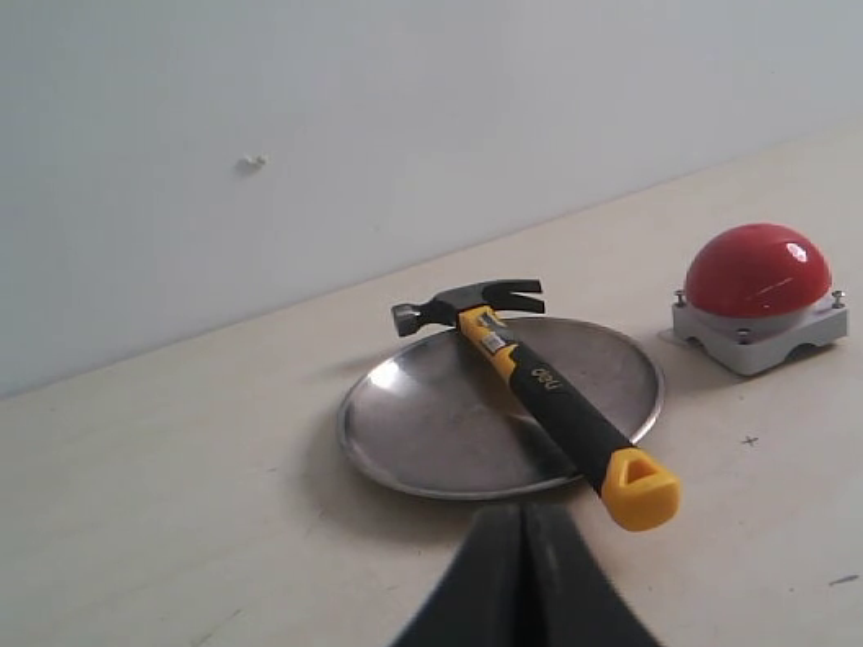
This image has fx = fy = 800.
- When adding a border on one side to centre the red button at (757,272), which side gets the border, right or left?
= right
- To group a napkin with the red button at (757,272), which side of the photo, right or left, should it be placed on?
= right
